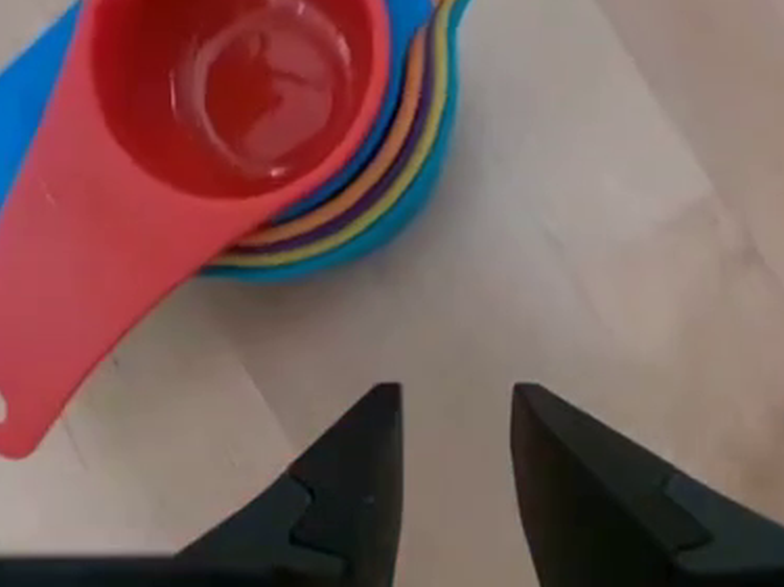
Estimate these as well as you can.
* **wrist frame vert delta from the gripper axis to the red cup at x=235, y=65 (centimetres; positive means up):** +5
* **the red cup at x=235, y=65 lateral side relative to the gripper:** left
* **the red cup at x=235, y=65 offset from the fingertips along pointing direction (centimetres):** 6
